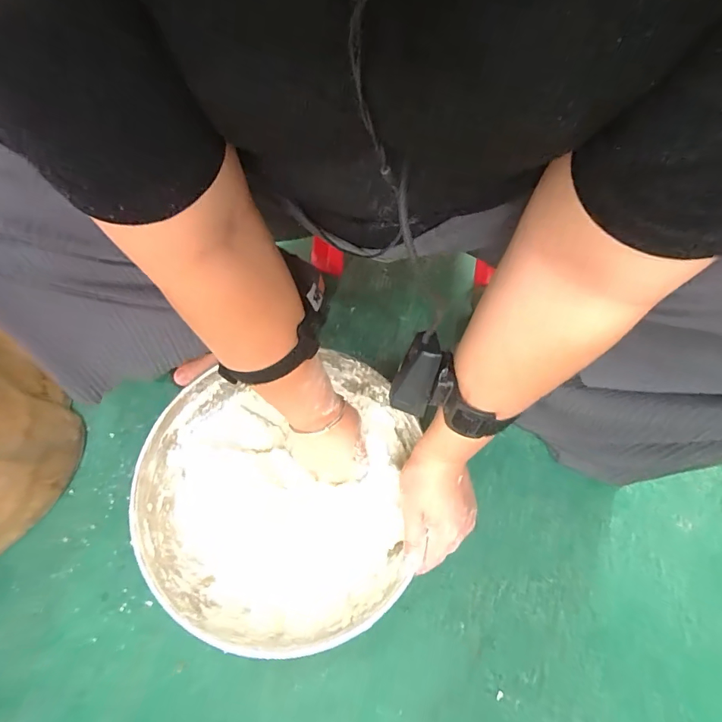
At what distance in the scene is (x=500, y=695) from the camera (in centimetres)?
42.1

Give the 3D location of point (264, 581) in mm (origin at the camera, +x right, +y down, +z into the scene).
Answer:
(-108, 246, 468)

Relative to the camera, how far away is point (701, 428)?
0.33 m

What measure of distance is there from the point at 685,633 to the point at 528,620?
152 millimetres

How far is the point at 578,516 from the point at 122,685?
0.53m

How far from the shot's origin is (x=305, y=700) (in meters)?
0.43

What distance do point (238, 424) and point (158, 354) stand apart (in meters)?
0.12

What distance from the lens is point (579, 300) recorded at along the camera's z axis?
24.5 centimetres

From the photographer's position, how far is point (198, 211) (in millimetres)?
222

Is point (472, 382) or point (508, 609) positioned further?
point (508, 609)

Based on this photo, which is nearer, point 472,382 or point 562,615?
point 472,382

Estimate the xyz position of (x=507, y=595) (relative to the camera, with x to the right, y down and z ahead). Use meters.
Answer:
(0.156, 0.251, 0.456)

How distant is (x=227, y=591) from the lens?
1.509ft

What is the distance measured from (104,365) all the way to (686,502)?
66.2 cm

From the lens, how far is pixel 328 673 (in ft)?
1.44

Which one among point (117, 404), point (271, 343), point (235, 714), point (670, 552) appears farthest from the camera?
point (117, 404)

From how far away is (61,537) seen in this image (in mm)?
493

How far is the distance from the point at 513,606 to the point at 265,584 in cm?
26.7

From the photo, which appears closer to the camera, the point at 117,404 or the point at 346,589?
the point at 346,589

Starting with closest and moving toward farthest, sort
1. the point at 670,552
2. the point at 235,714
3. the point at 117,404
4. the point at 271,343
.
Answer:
the point at 271,343 → the point at 235,714 → the point at 670,552 → the point at 117,404

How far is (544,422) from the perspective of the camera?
0.44 meters

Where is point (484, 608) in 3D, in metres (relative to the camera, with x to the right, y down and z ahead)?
(0.130, 0.263, 0.451)

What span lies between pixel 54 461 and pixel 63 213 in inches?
13.42
